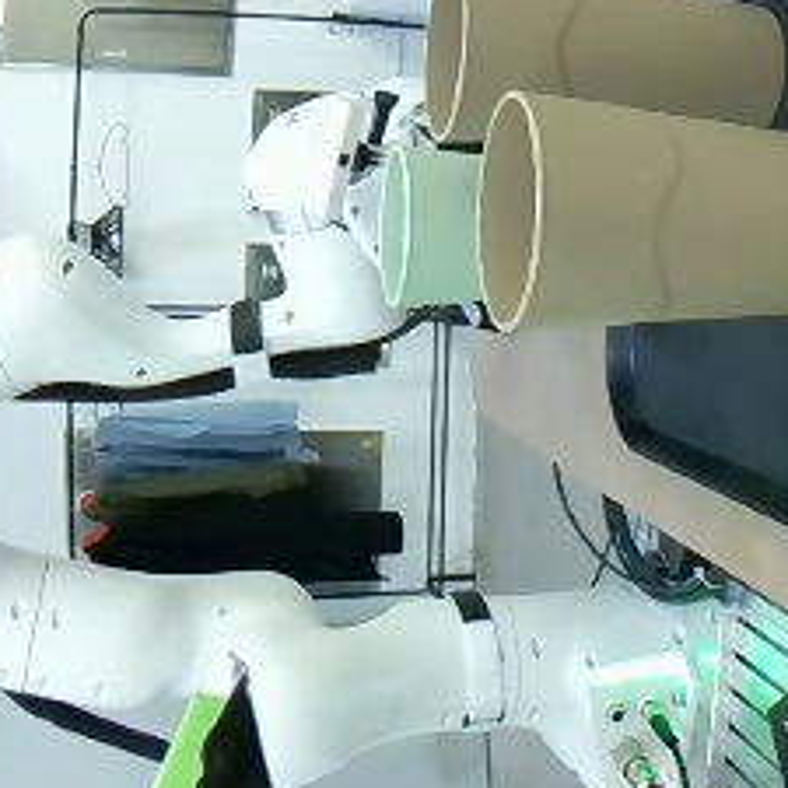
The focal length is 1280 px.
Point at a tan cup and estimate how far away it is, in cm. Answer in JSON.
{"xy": [509, 26], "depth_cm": 55.2}
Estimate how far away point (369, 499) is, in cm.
435.3
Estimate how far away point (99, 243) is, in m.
4.143
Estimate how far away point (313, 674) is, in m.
0.936
